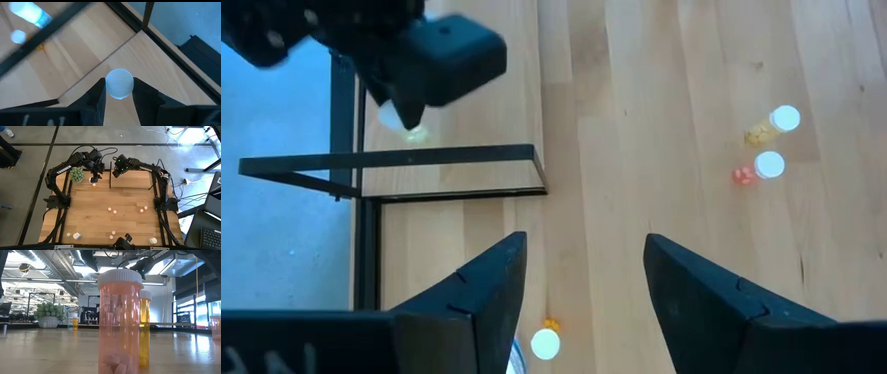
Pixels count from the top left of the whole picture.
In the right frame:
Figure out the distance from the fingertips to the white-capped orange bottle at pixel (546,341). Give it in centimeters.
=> About 24.9 cm
